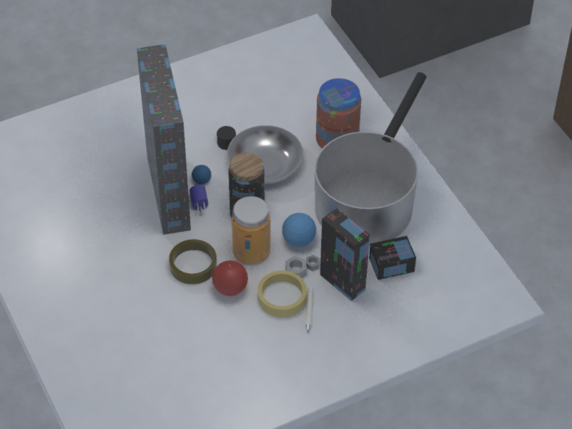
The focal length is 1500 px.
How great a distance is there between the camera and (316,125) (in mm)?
3062

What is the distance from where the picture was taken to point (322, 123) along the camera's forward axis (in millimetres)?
3023

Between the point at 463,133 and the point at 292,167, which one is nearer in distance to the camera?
the point at 292,167

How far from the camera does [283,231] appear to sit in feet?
9.482

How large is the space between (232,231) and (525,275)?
1.347m

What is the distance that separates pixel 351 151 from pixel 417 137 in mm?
1335

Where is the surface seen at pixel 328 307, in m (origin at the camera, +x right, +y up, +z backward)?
(0.080, -0.174, -2.827)

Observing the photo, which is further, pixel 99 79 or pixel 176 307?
pixel 99 79

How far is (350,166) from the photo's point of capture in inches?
119.10

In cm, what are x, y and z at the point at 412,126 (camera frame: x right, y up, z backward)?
(36.6, 25.5, -433.0)

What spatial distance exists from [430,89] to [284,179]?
5.011 feet

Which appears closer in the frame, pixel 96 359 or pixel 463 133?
pixel 96 359

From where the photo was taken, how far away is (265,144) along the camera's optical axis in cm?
308.1

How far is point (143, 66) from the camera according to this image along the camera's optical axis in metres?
2.797

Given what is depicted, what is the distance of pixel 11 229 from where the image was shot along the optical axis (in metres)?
2.944

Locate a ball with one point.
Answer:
(201, 174)

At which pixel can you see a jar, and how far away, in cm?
(251, 230), 280.7 cm

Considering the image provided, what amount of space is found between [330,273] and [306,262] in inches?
2.48

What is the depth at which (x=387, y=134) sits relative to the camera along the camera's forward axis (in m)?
2.955
